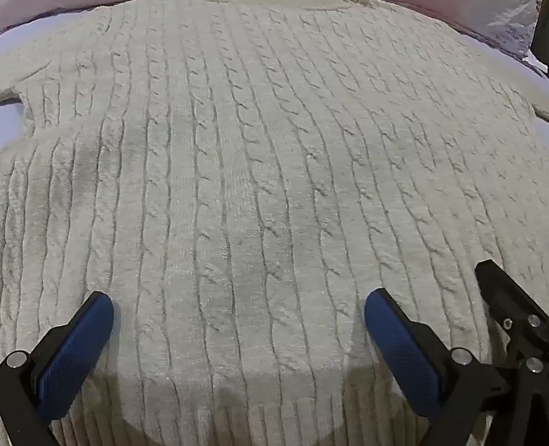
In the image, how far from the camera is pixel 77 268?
0.373 feet

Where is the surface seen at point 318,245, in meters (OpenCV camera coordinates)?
(0.019, 0.010, 0.129)

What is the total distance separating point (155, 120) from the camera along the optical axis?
0.516ft

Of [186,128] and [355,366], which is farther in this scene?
[186,128]

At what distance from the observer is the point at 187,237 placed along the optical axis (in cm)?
12.6

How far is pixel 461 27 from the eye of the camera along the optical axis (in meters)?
0.358

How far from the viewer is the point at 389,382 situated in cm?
10.3

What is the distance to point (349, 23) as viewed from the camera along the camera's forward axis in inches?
10.30

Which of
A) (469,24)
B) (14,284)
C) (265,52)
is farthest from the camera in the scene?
(469,24)

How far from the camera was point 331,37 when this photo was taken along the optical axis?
240 millimetres

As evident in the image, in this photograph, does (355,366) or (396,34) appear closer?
(355,366)

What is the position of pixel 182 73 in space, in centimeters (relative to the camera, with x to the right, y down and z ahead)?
(-6.4, -10.8, 19.2)

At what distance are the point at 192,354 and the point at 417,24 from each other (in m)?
0.407

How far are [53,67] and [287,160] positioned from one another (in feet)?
0.741

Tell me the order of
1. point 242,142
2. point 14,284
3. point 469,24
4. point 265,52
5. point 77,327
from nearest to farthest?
point 77,327
point 14,284
point 242,142
point 265,52
point 469,24

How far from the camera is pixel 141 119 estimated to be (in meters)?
0.153

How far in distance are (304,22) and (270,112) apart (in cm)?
15.9

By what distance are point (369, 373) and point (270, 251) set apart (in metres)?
0.065

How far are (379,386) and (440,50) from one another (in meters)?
0.326

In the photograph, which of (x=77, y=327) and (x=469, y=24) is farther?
(x=469, y=24)

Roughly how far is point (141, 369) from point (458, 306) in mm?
134

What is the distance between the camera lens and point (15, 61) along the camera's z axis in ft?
0.653

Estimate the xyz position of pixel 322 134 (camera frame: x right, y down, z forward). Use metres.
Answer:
(0.027, -0.049, 0.164)
